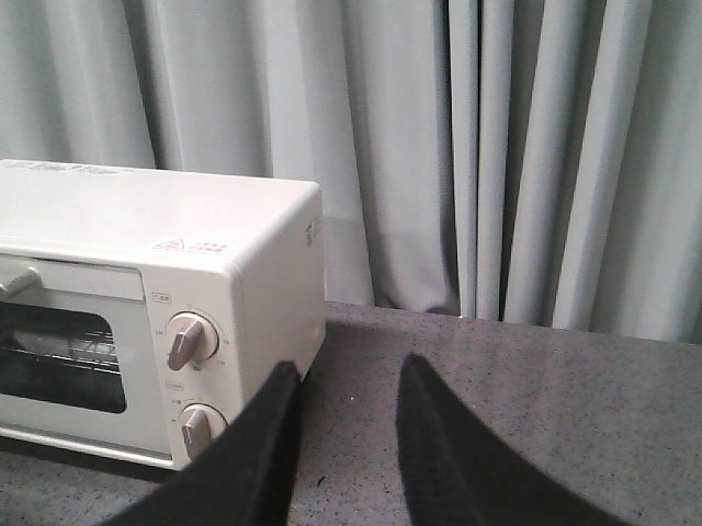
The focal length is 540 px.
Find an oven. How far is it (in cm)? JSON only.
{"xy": [166, 285], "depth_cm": 35.3}
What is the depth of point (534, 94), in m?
0.602
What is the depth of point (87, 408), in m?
0.426
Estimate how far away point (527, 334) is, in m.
0.638
